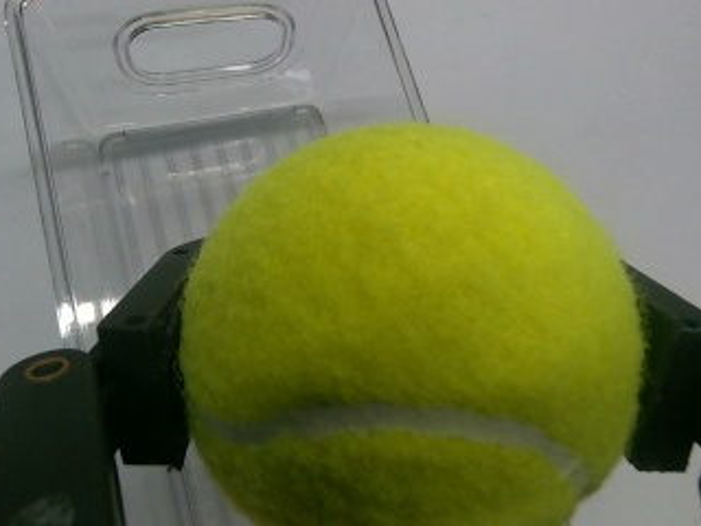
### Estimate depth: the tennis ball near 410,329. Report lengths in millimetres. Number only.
53

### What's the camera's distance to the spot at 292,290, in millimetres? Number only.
56

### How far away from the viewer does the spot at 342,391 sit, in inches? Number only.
2.1

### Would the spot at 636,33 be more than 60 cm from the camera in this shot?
No.

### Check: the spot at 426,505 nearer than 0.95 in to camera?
No.

